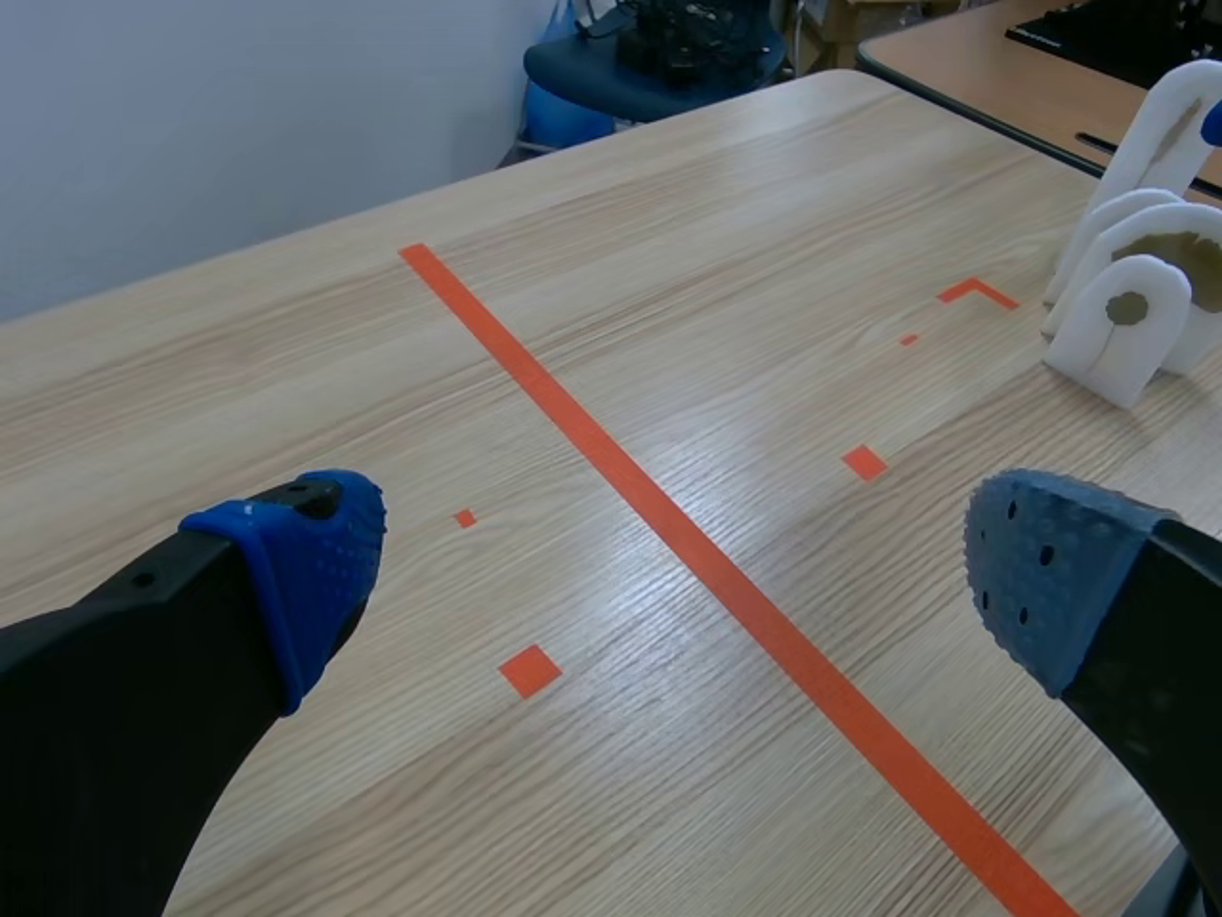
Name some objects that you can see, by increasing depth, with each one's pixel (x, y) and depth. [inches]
- white plastic stand: [1177, 218]; 16.6 in
- white plastic stand: [1119, 329]; 17.0 in
- white plastic stand: [1163, 146]; 18.2 in
- white plastic stand: [1108, 214]; 18.5 in
- dark blue chair: [579, 69]; 57.6 in
- blue plastic bag: [550, 121]; 66.0 in

